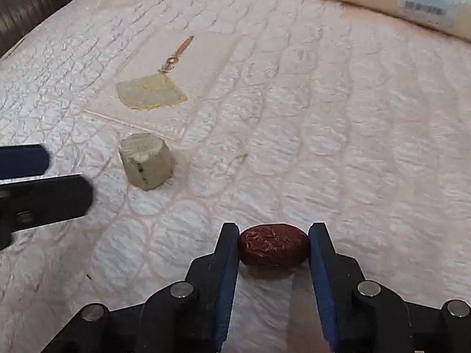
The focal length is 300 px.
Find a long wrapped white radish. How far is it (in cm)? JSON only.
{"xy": [425, 1], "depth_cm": 22.1}
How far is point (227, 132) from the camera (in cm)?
18.1
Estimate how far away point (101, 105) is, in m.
0.211
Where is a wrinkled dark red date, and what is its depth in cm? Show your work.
Location: (273, 246)
Opposite edges: (273, 223), (273, 269)
Size in pixels = 269 − 223 = 46 px
Real size ≈ 1.8 cm
Distance = focal length × real size / size in pixels = 300 × 1.8 / 46 = 11.7 cm
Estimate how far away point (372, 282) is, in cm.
7.8
